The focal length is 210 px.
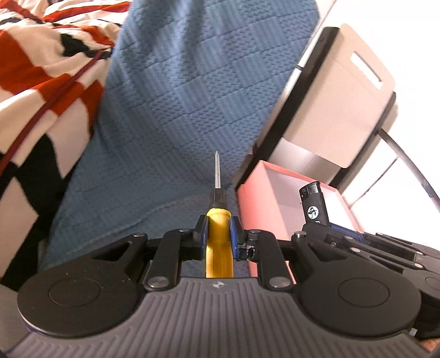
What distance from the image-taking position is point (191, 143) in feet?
1.47

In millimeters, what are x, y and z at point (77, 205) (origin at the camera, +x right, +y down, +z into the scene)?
(-257, 57, 305)

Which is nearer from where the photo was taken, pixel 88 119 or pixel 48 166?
pixel 48 166

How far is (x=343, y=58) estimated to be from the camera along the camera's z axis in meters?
0.36

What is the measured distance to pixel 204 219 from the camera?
0.14 m

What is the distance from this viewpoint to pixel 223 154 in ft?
1.55

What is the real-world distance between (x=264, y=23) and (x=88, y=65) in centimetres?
36.5

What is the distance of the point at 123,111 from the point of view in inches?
14.63

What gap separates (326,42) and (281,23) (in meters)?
0.12

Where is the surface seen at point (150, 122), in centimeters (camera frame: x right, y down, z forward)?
(-14.5, -10.6, 40.3)

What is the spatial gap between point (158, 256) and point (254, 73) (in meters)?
0.39

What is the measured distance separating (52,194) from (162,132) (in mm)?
258

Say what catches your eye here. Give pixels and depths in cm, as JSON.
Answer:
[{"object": "lighter", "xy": [314, 204], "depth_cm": 17.3}, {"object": "blue quilt", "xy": [192, 96], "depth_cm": 38.5}, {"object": "yellow-handled screwdriver", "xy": [218, 220], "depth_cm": 14.8}]

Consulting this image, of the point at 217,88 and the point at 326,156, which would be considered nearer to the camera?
the point at 217,88

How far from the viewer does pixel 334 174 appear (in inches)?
24.69

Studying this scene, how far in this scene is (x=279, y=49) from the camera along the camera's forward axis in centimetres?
34.3

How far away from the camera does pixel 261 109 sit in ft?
1.36

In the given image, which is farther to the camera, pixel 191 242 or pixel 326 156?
pixel 326 156
